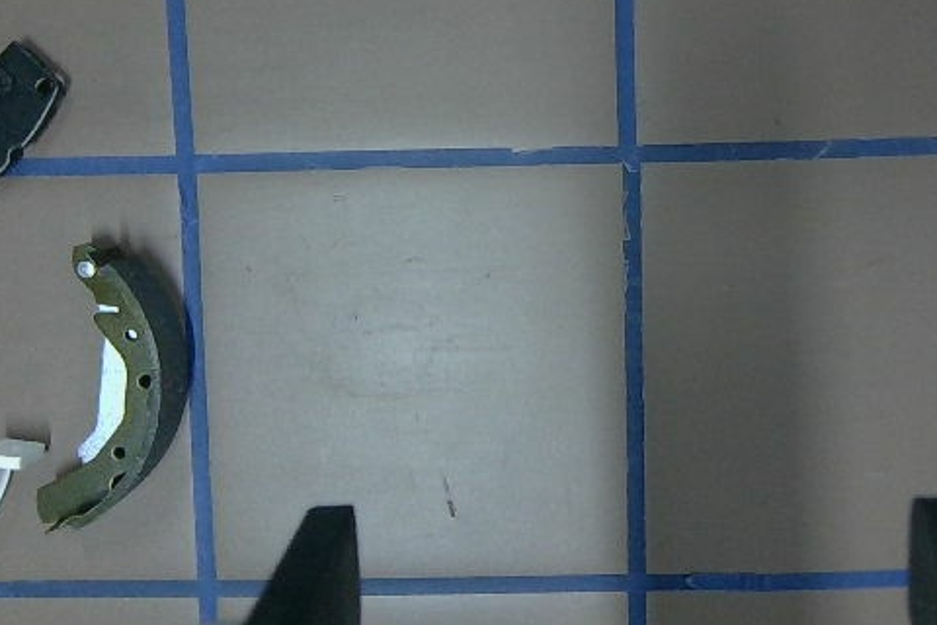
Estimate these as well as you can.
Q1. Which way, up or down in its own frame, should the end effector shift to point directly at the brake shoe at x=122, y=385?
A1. down

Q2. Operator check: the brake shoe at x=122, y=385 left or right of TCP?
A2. left

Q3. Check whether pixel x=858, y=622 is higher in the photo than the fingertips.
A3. no

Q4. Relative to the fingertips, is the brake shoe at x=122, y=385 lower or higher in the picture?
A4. higher

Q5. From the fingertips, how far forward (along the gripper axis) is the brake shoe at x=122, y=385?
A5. about 31.5 centimeters

